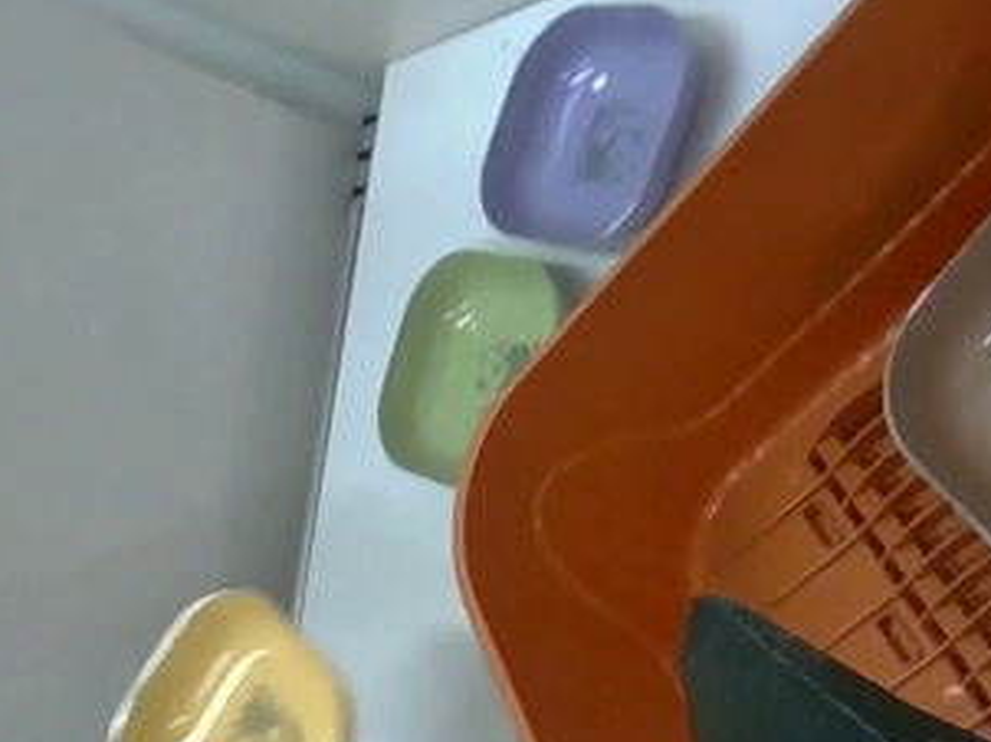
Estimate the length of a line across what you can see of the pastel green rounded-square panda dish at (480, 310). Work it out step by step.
True span ≈ 15.4 cm
Edge pixels: (388, 455), (518, 257)
Apparent span = √((518 − 388)² + (455 − 257)²) = 237 px
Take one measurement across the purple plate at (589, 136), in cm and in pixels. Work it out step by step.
True span ≈ 13.9 cm
Edge pixels: (560, 240), (623, 9)
Apparent span = √((623 − 560)² + (240 − 9)²) = 239 px
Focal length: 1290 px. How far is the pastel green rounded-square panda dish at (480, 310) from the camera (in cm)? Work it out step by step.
Depth = focal length × true span / apparent span = 1290 × 15.4 / 237 = 83.8 cm
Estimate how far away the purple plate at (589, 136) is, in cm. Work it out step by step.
Depth = focal length × true span / apparent span = 1290 × 13.9 / 239 = 75.0 cm
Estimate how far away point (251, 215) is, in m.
0.984
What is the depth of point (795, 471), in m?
0.602
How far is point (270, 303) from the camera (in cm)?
99.3
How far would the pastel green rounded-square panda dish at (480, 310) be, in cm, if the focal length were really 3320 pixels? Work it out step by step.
Depth = focal length × true span / apparent span = 3320 × 15.4 / 237 = 215.7 cm
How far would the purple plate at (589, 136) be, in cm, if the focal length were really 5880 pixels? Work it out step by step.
Depth = focal length × true span / apparent span = 5880 × 13.9 / 239 = 342.0 cm
